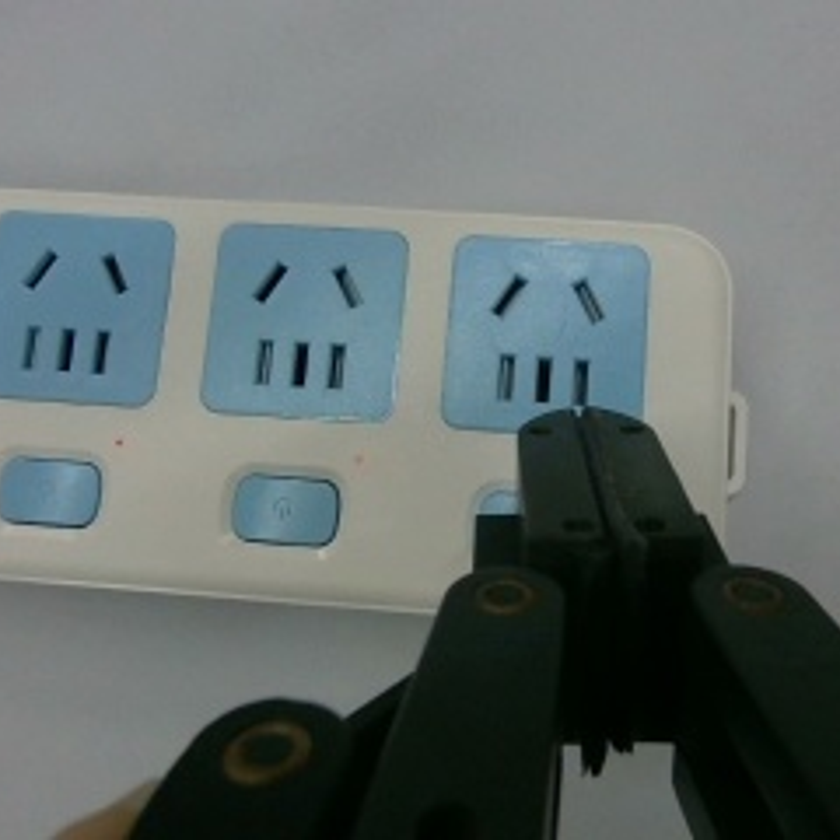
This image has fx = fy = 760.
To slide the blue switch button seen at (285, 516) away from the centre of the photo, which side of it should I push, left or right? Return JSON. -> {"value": "right"}
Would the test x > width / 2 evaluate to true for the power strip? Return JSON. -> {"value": "no"}
